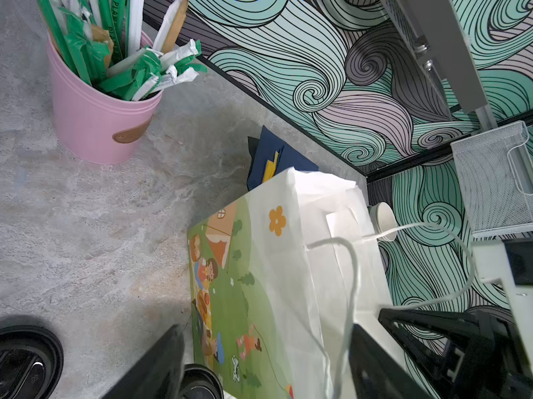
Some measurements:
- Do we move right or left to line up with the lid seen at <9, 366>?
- left
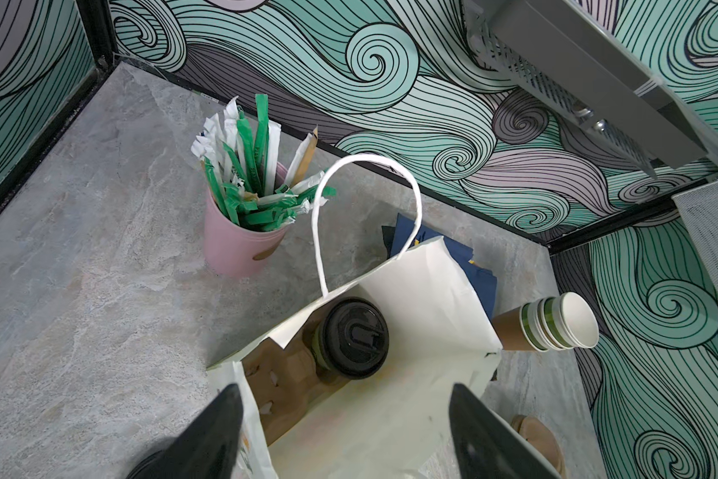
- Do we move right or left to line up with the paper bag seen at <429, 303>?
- right
